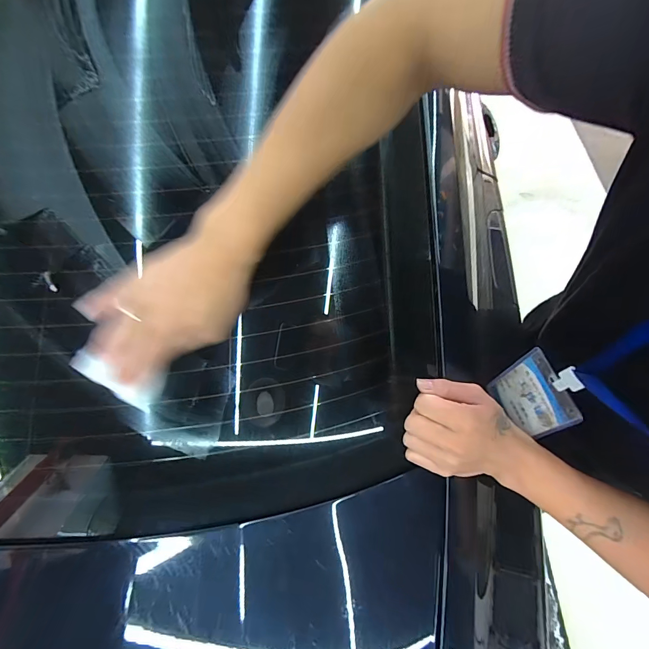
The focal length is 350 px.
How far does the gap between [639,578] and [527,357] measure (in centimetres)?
22.4

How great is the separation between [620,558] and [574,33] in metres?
0.443

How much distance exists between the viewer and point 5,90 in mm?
409

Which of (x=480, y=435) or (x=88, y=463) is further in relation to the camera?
(x=88, y=463)

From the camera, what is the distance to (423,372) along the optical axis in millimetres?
805

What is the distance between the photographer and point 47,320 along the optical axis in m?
0.373

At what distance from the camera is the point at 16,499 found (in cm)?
110.8

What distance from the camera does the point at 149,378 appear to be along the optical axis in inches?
13.76

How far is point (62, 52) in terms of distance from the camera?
1.330ft

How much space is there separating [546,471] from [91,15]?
0.731 m

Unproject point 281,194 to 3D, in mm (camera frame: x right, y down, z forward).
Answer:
(-38, -115, 308)

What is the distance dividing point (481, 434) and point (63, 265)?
47.1cm

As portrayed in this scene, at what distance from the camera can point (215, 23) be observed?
41.9 cm

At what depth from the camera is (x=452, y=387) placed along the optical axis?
0.372m

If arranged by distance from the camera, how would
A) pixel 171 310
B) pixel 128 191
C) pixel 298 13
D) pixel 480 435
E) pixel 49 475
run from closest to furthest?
pixel 171 310, pixel 480 435, pixel 128 191, pixel 298 13, pixel 49 475

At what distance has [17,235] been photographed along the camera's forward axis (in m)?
0.379

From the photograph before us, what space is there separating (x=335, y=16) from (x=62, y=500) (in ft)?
4.729

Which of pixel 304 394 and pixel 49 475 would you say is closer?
pixel 304 394

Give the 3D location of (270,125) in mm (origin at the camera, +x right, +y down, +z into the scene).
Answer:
(-49, -179, 314)

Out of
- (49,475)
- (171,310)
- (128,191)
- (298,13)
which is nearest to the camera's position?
(171,310)

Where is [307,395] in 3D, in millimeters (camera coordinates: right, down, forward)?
(-39, 162, 791)

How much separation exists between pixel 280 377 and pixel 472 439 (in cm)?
51.3

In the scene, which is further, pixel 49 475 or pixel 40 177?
pixel 49 475
